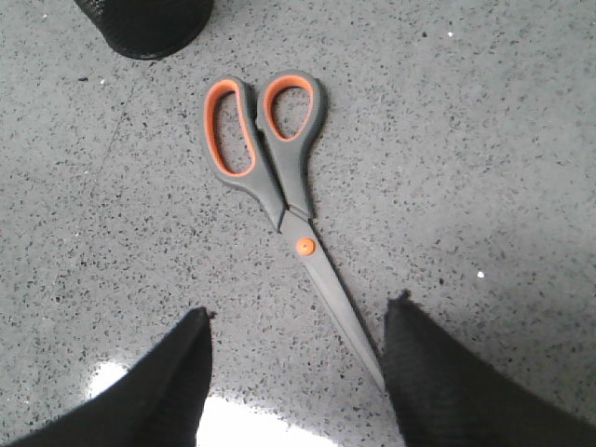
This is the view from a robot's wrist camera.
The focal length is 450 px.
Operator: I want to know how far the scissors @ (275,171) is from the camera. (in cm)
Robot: 26.5 cm
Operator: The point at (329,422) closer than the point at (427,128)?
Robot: yes
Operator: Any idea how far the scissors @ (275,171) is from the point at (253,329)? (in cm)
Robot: 8.9 cm
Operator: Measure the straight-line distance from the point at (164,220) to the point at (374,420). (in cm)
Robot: 16.0 cm
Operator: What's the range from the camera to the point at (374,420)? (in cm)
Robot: 21.9 cm
